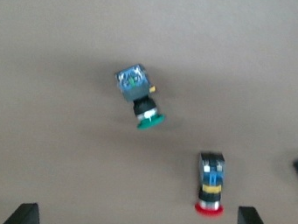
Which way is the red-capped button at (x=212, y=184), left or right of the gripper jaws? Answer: Right
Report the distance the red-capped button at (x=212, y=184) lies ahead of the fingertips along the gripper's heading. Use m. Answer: 0.26 m
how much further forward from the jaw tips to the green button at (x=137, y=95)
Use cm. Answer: 26 cm
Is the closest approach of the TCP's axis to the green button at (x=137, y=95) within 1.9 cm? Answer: Nope
